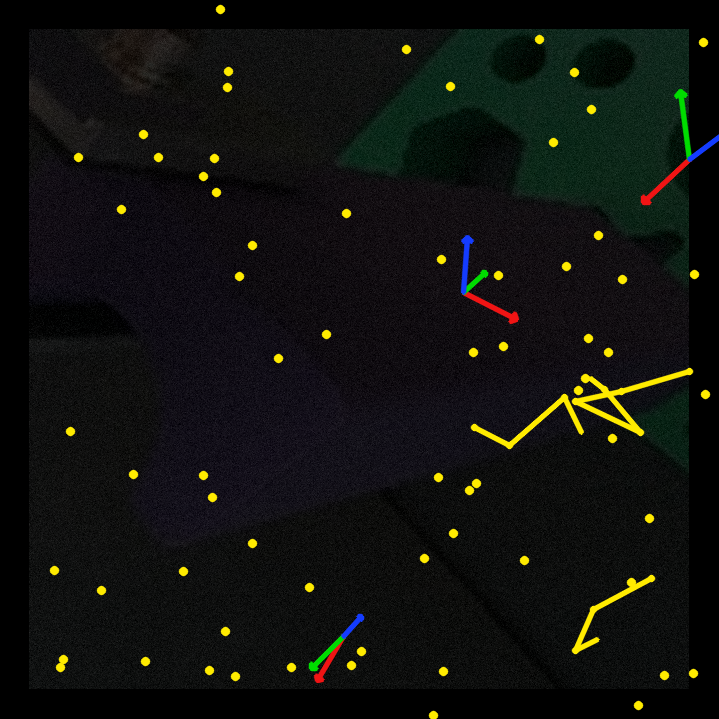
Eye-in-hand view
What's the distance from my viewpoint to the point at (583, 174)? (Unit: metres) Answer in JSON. {"result_m": 0.340}
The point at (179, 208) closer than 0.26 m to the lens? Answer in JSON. {"result": true}
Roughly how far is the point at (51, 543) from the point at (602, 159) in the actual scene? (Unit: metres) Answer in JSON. {"result_m": 0.288}
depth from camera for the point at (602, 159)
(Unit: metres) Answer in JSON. {"result_m": 0.335}
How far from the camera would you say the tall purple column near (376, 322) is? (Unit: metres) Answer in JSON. {"result_m": 0.131}
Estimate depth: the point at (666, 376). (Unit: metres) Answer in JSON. {"result_m": 0.214}
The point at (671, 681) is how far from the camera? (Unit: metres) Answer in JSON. {"result_m": 0.402}
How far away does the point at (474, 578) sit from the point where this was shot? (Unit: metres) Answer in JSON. {"result_m": 0.444}
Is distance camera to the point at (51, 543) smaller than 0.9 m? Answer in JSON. {"result": true}
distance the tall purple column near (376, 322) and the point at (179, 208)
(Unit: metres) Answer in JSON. {"result_m": 0.031}
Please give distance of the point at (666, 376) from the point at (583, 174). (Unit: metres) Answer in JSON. {"result_m": 0.153}
